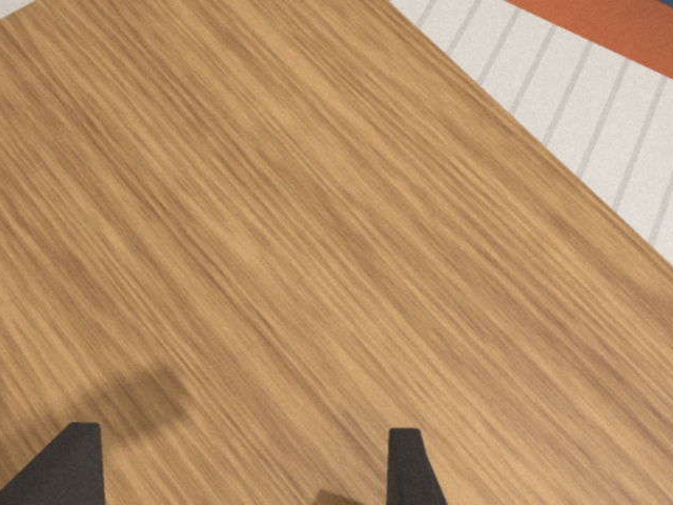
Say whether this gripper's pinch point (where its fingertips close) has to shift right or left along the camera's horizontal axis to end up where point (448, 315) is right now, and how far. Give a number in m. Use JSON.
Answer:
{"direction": "right", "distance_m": 0.068}

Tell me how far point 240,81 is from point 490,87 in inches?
4.92

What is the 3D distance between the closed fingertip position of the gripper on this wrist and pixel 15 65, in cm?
23.8

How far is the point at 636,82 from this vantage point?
0.284 m

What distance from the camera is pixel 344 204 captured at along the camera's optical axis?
250 mm

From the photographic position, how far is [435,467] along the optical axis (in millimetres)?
215

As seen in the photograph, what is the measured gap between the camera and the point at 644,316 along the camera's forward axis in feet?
0.792

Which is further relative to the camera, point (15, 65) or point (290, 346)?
point (15, 65)

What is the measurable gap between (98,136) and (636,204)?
0.254 m

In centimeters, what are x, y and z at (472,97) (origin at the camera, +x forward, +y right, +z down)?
(27.4, 6.8, -7.7)

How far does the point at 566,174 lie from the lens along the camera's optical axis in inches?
10.35

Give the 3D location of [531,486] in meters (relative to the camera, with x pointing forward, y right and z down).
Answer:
(0.215, 0.077, 0.092)

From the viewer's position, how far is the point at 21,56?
0.265m

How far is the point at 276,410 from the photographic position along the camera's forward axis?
0.219 meters

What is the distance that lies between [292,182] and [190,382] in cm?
9.7

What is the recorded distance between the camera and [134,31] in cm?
27.4

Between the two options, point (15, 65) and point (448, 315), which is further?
point (15, 65)

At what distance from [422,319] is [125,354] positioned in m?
0.122

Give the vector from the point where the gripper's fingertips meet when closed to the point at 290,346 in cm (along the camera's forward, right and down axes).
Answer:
(10.9, 0.1, -0.7)

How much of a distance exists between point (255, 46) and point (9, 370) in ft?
0.596

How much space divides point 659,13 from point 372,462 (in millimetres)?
1506

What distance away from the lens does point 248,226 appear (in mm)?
244

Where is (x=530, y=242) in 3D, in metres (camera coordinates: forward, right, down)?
(0.250, 0.089, -0.005)
